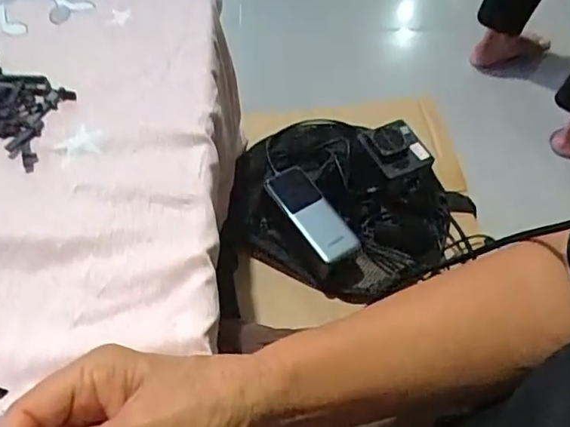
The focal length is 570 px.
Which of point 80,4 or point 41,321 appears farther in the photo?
point 80,4

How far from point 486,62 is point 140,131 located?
1.055 metres

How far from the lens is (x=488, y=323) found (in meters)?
0.324

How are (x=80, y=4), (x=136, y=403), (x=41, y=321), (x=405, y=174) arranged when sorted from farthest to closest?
(x=405, y=174), (x=80, y=4), (x=41, y=321), (x=136, y=403)

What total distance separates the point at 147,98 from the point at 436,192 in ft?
1.246

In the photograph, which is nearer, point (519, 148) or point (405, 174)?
point (405, 174)

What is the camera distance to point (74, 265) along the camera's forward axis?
1.226 feet

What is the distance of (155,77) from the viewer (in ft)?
1.544

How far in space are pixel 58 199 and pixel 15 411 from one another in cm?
17.0

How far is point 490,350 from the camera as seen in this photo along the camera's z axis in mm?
320

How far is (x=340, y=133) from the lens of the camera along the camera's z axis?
70.7cm

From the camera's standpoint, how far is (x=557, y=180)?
1348mm

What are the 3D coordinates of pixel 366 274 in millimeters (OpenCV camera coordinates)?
(94, 70, 651)

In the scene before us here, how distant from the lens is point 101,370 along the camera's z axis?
27.8 cm

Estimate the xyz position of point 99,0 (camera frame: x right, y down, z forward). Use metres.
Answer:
(-0.168, -0.193, 0.521)

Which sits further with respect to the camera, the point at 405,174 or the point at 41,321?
the point at 405,174

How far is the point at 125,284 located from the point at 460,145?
99.8 cm

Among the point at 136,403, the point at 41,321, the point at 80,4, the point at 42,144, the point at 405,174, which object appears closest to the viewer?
the point at 136,403

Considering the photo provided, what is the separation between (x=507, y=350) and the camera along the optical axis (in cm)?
31.9

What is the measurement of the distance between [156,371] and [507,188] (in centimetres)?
121.9

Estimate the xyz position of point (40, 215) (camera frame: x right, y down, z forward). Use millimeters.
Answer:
(-164, 1, 389)

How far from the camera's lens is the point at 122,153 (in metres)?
0.425

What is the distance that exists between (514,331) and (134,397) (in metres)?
0.211
